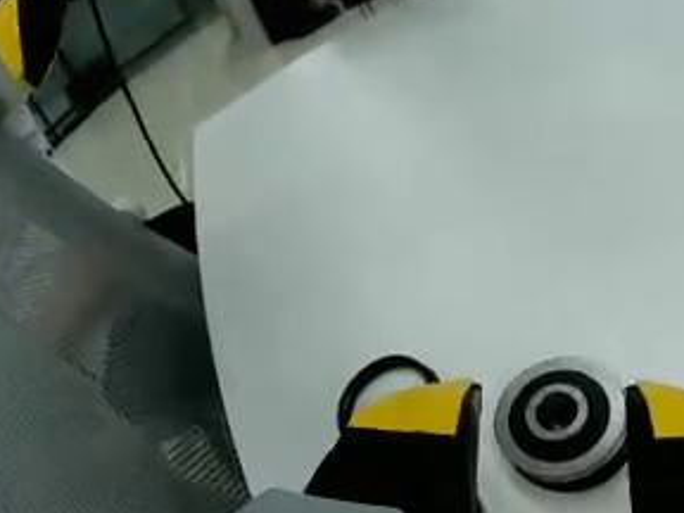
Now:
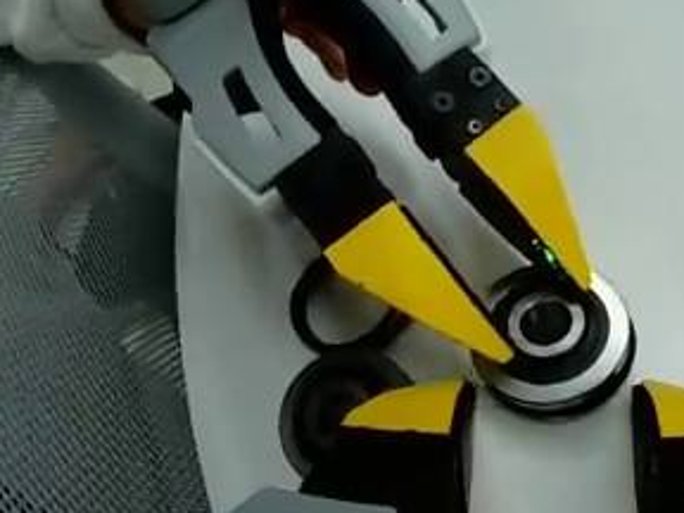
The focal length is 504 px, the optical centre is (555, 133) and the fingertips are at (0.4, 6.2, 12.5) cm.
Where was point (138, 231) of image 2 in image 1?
[162, 356]
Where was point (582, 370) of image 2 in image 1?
[588, 448]
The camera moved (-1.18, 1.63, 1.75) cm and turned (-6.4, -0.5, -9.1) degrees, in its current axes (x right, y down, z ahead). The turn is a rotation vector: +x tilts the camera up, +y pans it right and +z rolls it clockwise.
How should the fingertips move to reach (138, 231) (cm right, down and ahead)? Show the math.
In image 1: (162, 356)
Lens distortion: too large to triangulate
Depth by eye ≈ 18.4 cm
Right of the camera ≈ -20.8 cm
Down from the camera ≈ 4.9 cm
From the fingertips = (right, down, depth) - fingertips = (-20.8, 4.9, 18.4) - (0.4, 6.2, 12.5) = (-21.2, -1.3, 5.9) cm
Between the fingers? no
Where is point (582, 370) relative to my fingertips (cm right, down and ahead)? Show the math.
In image 1: (588, 448)
Lens distortion: too large to triangulate
Depth by eye ≈ 11.2 cm
Right of the camera ≈ 0.7 cm
Down from the camera ≈ 5.7 cm
From the fingertips = (right, down, depth) - fingertips = (0.7, 5.7, 11.2) - (0.4, 6.2, 12.5) = (0.3, -0.5, -1.3) cm
Between the fingers? yes
